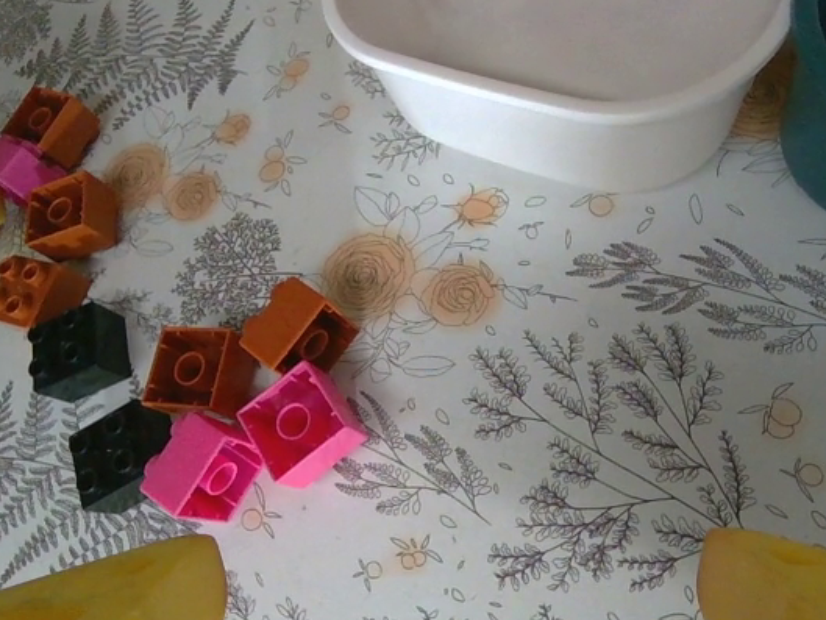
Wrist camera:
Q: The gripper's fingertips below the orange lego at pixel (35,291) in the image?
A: Yes.
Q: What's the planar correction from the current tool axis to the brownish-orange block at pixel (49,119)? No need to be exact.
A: Left 0.20 metres and up 0.04 metres.
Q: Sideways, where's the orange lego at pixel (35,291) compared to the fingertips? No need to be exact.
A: Left 0.19 metres.
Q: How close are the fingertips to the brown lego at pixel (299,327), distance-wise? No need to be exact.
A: 0.14 metres.
